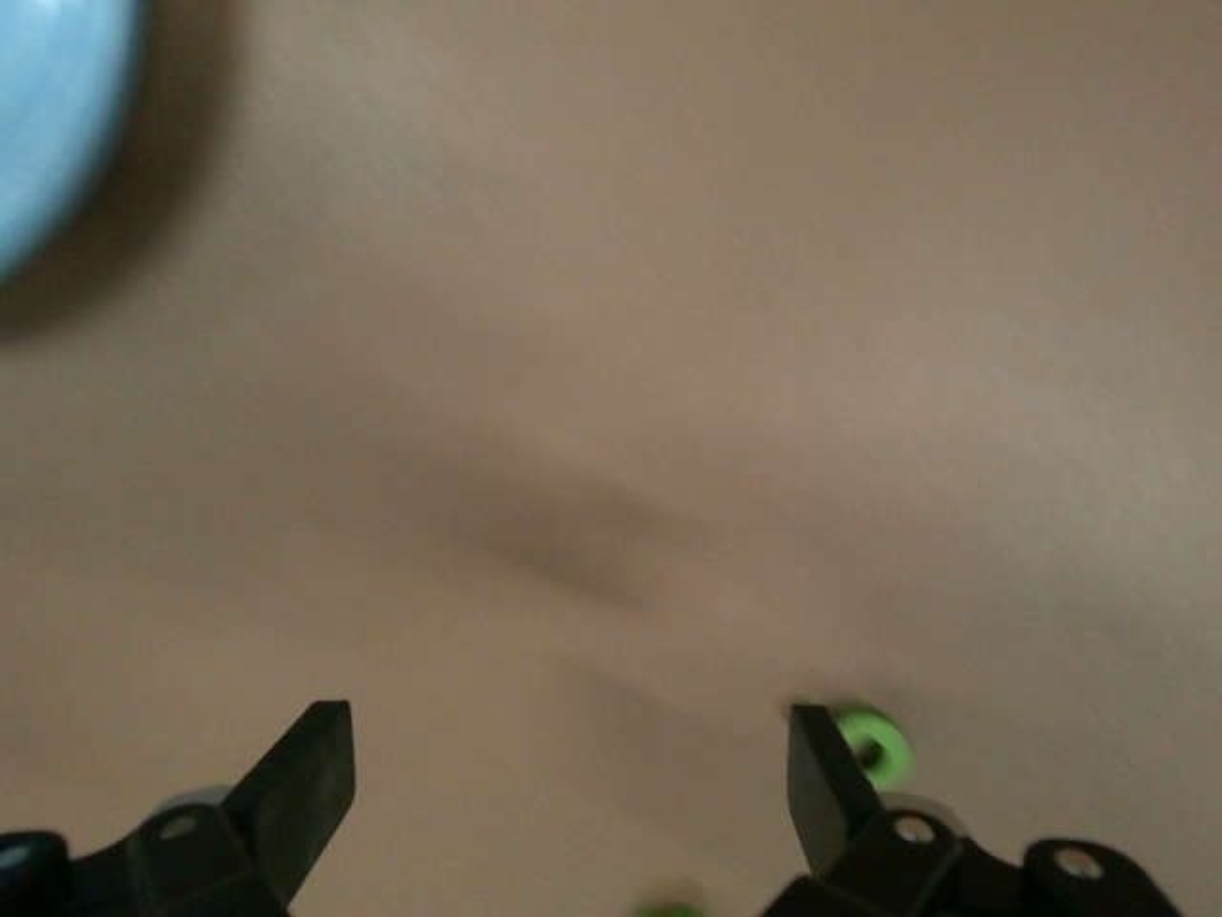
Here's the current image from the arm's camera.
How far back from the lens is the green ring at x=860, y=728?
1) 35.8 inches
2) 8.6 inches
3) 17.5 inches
2
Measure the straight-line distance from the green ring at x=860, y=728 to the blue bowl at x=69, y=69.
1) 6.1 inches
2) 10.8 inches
2
